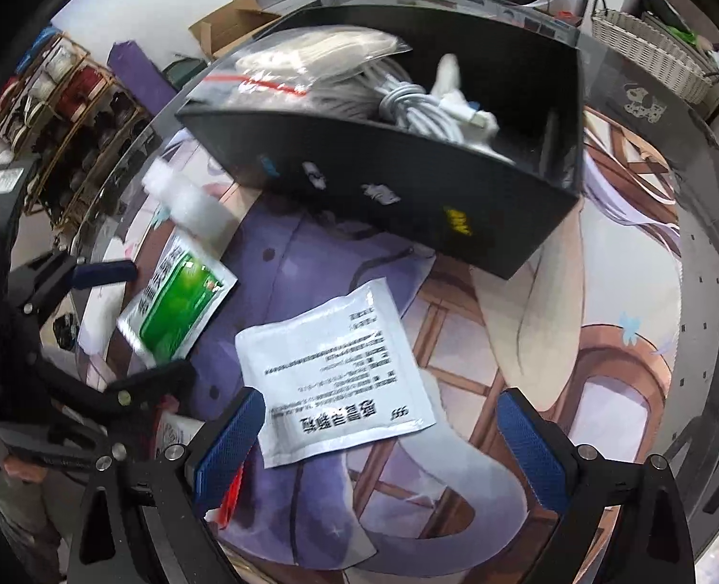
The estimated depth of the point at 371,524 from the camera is 10.8 cm.
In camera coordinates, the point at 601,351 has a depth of 10.8 cm.
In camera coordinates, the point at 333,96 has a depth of 11.4 cm.
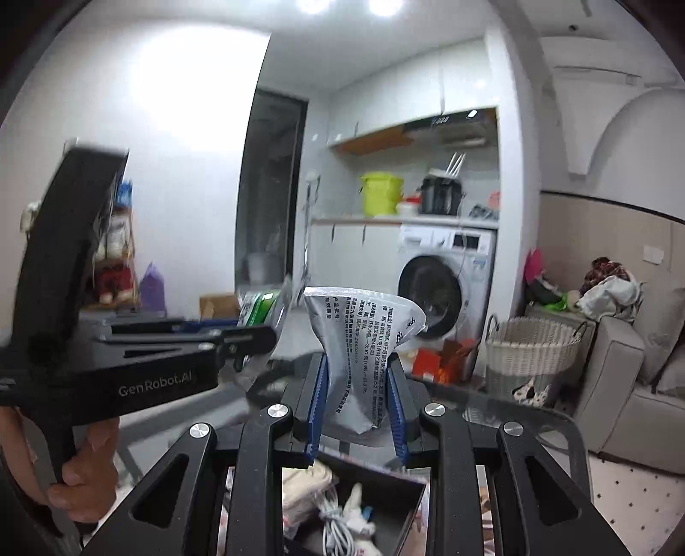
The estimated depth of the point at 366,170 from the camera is 256.9 cm.
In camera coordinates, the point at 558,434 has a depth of 34.9 cm.
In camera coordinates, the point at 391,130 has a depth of 185.7 cm.
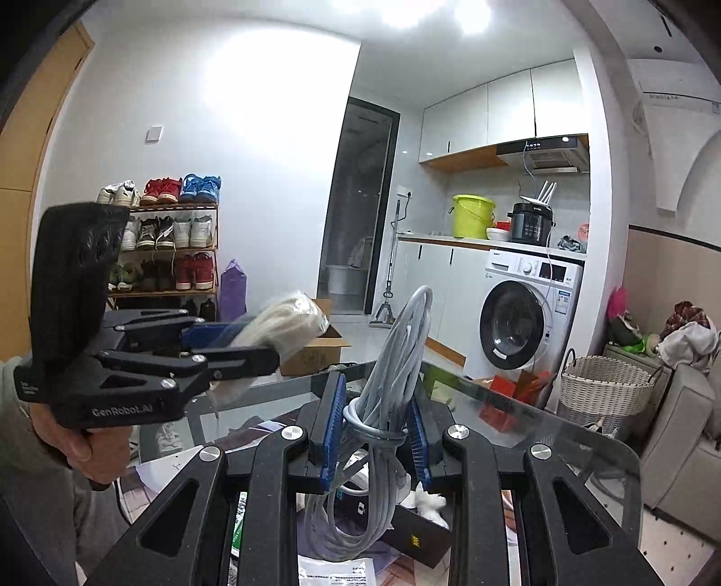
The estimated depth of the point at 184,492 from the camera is 4.8 cm.
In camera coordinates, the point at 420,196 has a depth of 261.4 cm.
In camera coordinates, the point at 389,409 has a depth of 9.6 cm.
